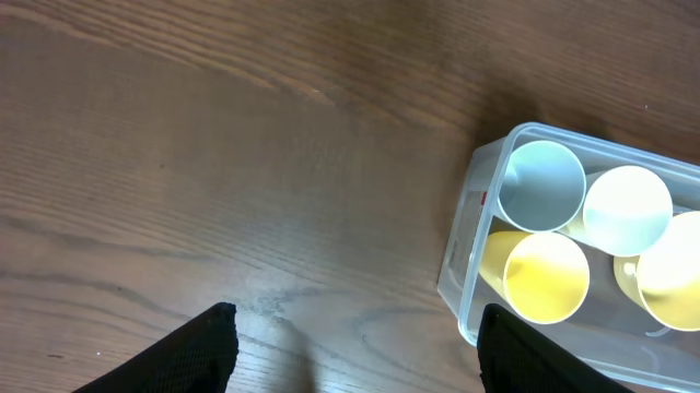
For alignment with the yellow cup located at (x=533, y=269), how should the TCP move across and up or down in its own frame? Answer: right: 0.165 meters, down: 0.129 meters
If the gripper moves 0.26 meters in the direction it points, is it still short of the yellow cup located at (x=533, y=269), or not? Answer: no
